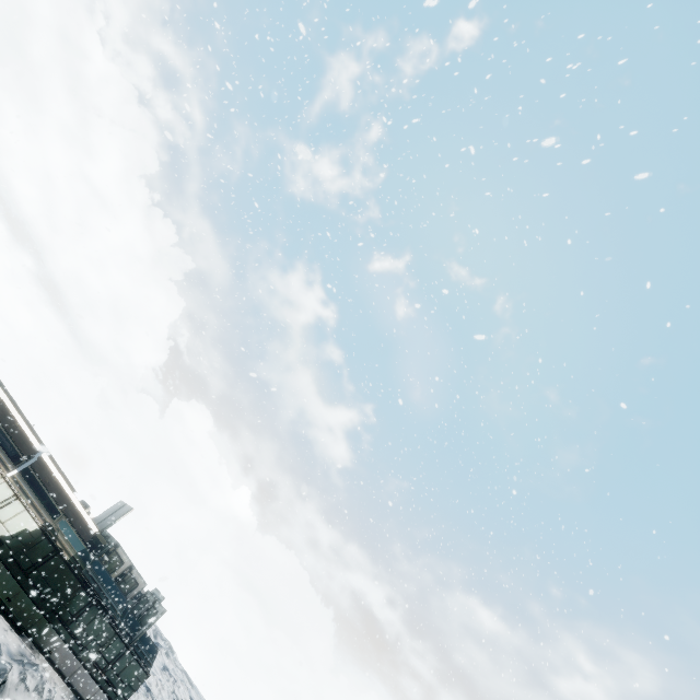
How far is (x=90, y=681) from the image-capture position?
18781 mm

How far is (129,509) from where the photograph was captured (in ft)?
85.5

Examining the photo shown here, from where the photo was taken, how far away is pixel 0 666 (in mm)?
13625

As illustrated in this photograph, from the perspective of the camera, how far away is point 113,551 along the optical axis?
21.8 metres

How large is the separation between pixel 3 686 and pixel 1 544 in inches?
244

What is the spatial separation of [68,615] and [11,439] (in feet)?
32.4

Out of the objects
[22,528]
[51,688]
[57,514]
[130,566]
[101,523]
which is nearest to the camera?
[51,688]

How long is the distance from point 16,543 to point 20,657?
4.90 meters

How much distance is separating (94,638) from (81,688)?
88.1 inches

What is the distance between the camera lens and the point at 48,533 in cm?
1858

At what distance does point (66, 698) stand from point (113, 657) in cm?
219

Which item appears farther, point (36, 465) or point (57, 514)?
point (57, 514)

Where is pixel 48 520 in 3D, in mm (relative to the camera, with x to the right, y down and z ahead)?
(-16223, 9157, 18844)

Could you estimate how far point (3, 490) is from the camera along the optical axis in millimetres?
17406

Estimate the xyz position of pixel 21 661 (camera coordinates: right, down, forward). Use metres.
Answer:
(-13.87, 13.13, 14.77)

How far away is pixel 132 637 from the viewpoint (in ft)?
68.2

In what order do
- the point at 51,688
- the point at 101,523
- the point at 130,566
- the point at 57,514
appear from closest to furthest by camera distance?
the point at 51,688 → the point at 130,566 → the point at 57,514 → the point at 101,523

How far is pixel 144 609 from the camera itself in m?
22.7

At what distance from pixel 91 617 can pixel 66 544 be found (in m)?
4.21

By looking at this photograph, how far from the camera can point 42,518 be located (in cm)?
1855

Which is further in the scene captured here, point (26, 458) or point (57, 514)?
point (57, 514)

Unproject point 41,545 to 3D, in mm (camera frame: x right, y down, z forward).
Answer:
(-15987, 10102, 18109)

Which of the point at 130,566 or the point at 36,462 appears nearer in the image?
the point at 36,462
